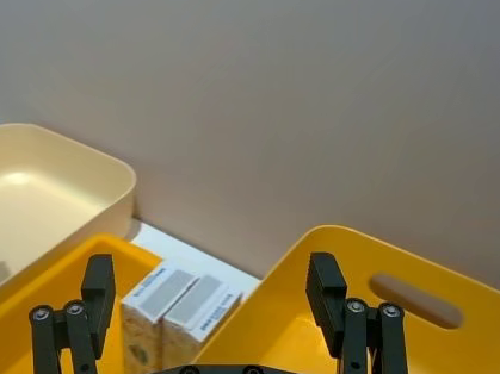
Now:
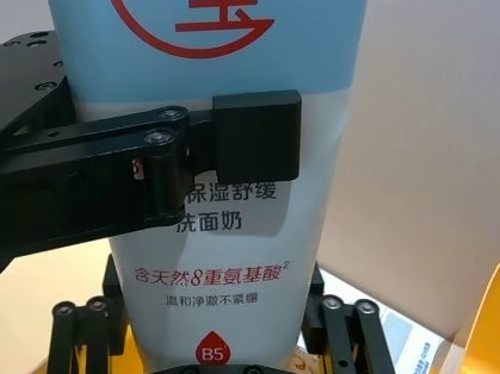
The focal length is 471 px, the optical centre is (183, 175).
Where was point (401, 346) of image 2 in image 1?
[207, 297]
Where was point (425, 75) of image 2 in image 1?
[241, 85]
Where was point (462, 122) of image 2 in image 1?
[273, 119]
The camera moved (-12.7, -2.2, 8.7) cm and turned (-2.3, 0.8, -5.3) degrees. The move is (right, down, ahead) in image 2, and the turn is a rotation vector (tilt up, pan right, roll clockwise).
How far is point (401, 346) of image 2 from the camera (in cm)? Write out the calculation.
In image 1: (207, 297)
Lens distortion: small
Corrected for the turn = (207, 297) rotated by (2.3, -0.8, 5.3) degrees = (190, 278)
Disparity in x = 190 - 401 = -211 px
Pixels from centre = 190 - 183 = 7 px
Depth = (focal length * move right - pixels from centre * move ahead) / disparity = (471 * (-12.7) - 7 * 8.7) / (-211) = (-5981.7 - 60.9) / (-211) = -6042.6 / (-211) = 28.6 cm
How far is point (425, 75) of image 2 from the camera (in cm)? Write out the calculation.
In image 1: (241, 85)
Lens distortion: small
Corrected for the turn = (241, 85) rotated by (2.3, -0.8, 5.3) degrees = (244, 71)
Disparity in x = 244 - 425 = -181 px
Pixels from centre = 244 - 183 = 61 px
Depth = (focal length * move right - pixels from centre * move ahead) / disparity = (471 * (-12.7) - 61 * 8.7) / (-181) = (-5981.7 - 530.7) / (-181) = -6512.4 / (-181) = 36.0 cm
